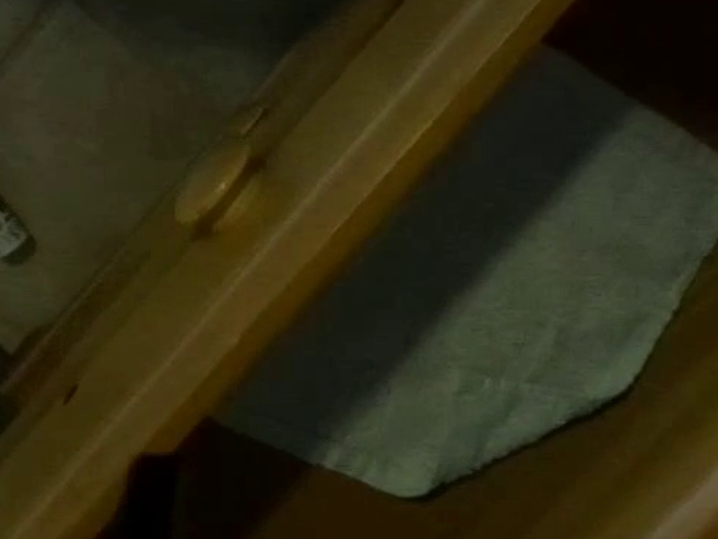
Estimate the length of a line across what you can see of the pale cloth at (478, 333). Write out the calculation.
Physical size ≈ 23.8 cm
Edges: (350, 478), (669, 121)
Size in the image = √((669 − 350)² + (478 − 121)²) = 479 px
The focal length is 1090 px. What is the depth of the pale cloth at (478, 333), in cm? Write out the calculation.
Depth = focal length × physical size ÷ size in the image = 1090 × 23.8 ÷ 479 = 54.2 cm
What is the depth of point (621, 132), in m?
0.521
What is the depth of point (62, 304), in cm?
117.9
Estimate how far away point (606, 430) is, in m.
0.585
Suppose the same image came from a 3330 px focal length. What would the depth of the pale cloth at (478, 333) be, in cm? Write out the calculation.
Depth = focal length × physical size ÷ size in the image = 3330 × 23.8 ÷ 479 = 165.5 cm
